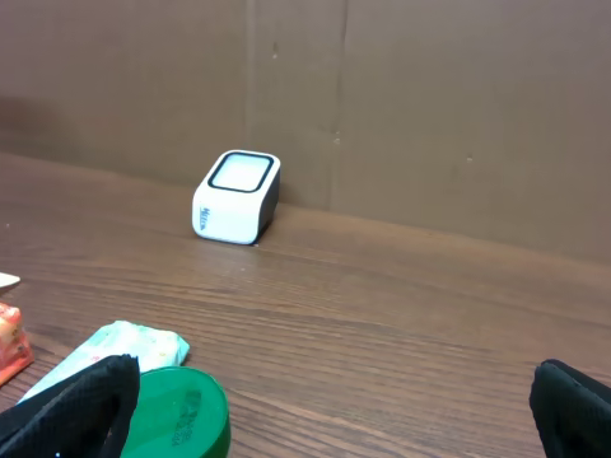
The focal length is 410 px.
What's the spatial distance between the brown board wall at pixel column 442, row 102 and the surface at column 93, row 78? 22.6 inches.
Need depth of the surface at column 542, row 321 from the camera. 16.3 inches.
how far is it the surface at column 351, row 388 to the surface at column 589, row 230 16.8 inches.
So how far away from us is the brown board wall at pixel column 442, row 102 in this picture? 21.0 inches.
At what distance from the camera does the surface at column 397, row 97 appear? 21.7 inches.
